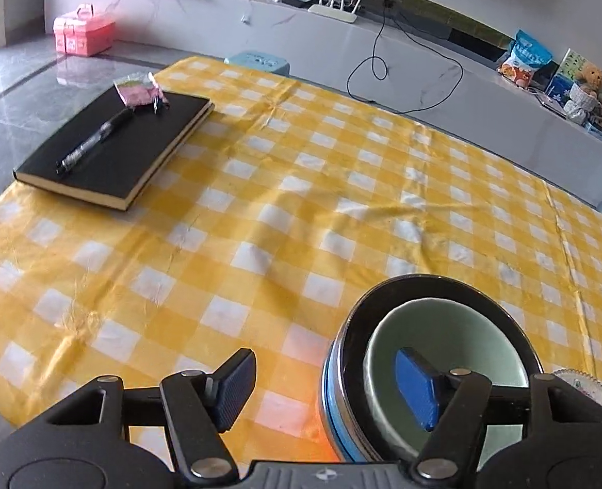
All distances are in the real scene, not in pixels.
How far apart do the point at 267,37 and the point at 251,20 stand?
108 millimetres

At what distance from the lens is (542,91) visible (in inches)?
57.24

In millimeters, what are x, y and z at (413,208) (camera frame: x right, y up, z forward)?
(123, 40, 411)

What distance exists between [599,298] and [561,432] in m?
0.474

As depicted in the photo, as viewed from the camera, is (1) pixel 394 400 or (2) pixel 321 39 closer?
(1) pixel 394 400

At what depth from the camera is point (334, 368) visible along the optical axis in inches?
6.67

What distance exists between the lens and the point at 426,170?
477 mm

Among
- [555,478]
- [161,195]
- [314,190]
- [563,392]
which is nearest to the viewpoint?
[555,478]

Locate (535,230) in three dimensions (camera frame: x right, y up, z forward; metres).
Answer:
(0.314, 0.023, 0.451)

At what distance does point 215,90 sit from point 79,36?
145.7 cm

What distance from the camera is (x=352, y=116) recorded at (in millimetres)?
535

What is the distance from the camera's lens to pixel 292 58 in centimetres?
150.3

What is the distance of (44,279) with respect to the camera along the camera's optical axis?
25.8 cm

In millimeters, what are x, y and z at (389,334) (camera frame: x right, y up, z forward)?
(43, -44, 182)

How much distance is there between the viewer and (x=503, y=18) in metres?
1.325

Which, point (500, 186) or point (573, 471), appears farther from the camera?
point (500, 186)

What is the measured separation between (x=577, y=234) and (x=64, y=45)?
206.6cm

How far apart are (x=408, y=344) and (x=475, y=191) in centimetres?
35.8

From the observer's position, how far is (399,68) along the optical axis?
1423 millimetres

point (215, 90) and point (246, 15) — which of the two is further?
point (246, 15)

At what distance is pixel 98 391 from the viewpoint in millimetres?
84

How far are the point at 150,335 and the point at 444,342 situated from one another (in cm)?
19.4

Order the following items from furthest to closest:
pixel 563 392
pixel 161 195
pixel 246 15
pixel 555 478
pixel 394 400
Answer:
pixel 246 15 → pixel 161 195 → pixel 394 400 → pixel 563 392 → pixel 555 478
